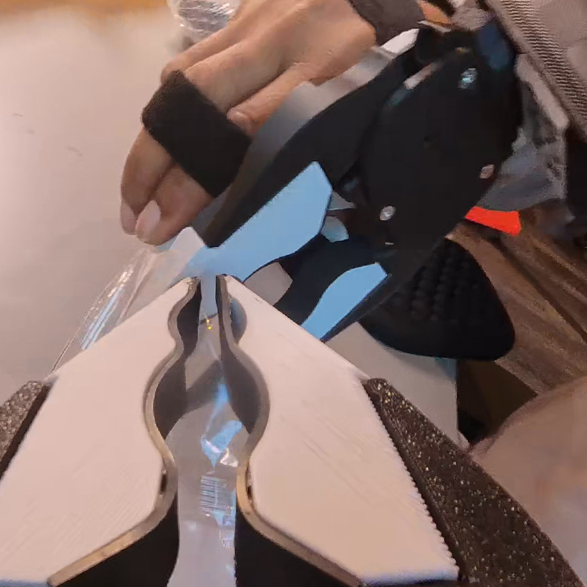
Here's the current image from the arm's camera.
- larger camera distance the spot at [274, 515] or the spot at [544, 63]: spot at [544, 63]
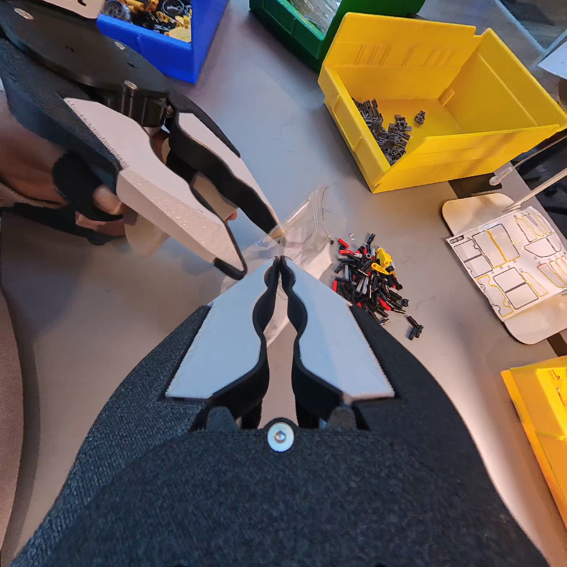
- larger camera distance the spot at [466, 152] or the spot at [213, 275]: spot at [466, 152]
